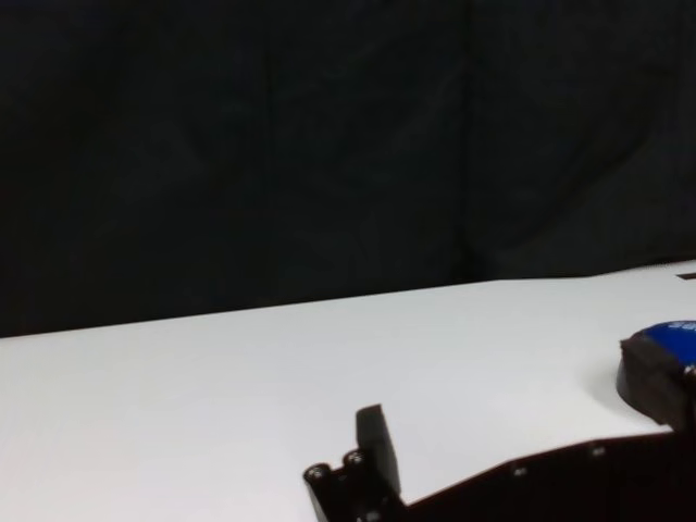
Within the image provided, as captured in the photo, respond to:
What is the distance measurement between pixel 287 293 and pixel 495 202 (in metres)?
0.199

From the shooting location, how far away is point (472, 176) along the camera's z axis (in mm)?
574

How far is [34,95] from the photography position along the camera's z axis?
1.498ft

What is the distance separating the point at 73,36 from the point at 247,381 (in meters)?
0.262

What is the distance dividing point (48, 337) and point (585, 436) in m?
0.405

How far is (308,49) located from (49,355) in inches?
11.60

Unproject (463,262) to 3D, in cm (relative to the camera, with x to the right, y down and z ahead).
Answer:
(10.0, -1.0, 60.5)

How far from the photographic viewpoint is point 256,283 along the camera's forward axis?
21.42 inches

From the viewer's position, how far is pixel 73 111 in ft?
1.528

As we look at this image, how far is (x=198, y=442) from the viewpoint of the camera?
0.357m

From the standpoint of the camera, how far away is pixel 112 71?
0.461 meters

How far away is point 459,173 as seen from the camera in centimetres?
56.7

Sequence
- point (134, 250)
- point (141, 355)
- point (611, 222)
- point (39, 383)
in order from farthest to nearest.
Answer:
1. point (611, 222)
2. point (134, 250)
3. point (141, 355)
4. point (39, 383)

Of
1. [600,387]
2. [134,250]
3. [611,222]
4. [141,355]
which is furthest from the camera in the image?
[611,222]

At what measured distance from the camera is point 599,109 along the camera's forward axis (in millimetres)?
547

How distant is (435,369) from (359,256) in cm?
16.1

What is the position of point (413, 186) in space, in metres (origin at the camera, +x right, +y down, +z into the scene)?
(0.049, -0.073, 0.551)

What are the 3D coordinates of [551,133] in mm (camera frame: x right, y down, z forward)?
(165, -117, 552)

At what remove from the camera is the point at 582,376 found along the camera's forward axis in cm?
40.3

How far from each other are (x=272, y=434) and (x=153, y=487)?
0.067m

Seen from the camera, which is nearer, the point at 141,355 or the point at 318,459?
the point at 318,459

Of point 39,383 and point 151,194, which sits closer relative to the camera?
point 39,383

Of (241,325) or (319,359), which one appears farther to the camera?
(241,325)
